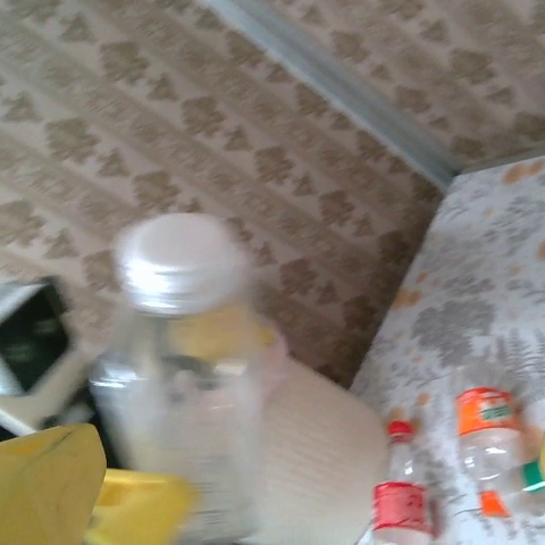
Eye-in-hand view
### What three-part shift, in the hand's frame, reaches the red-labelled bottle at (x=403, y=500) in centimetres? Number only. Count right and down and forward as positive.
[9.1, 33.6, 24.4]

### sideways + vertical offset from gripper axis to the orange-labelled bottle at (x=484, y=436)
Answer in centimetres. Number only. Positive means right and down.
[16.1, 24.9]

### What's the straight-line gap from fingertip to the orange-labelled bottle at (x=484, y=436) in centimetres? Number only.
38.4

